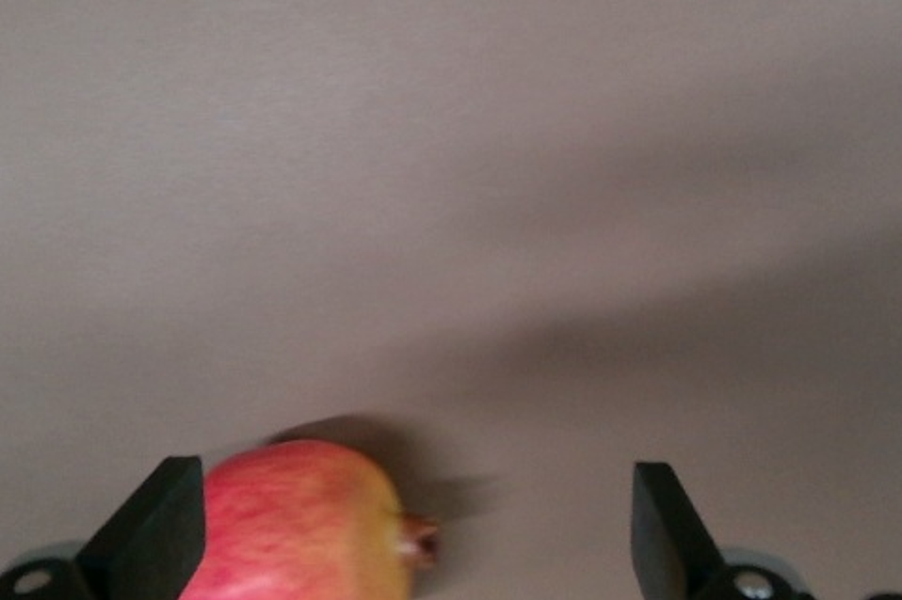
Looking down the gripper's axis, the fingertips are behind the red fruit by 4.1 cm.
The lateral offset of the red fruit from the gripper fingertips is 3.4 cm left.
